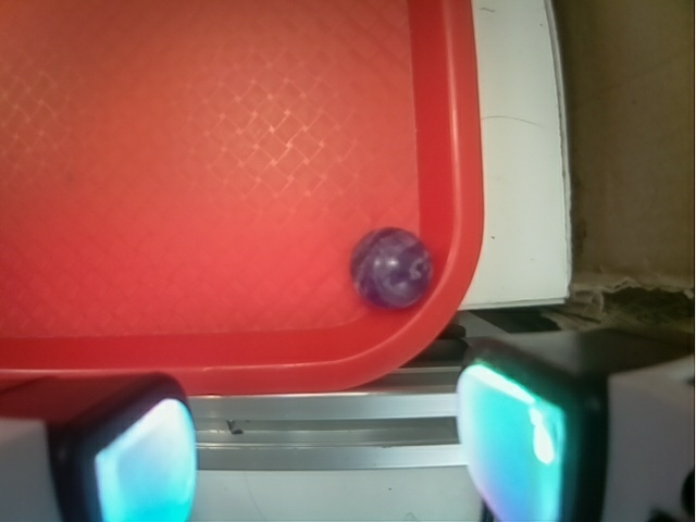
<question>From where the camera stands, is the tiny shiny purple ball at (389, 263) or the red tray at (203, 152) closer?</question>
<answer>the tiny shiny purple ball</answer>
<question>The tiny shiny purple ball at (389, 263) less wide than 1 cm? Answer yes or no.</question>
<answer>no</answer>
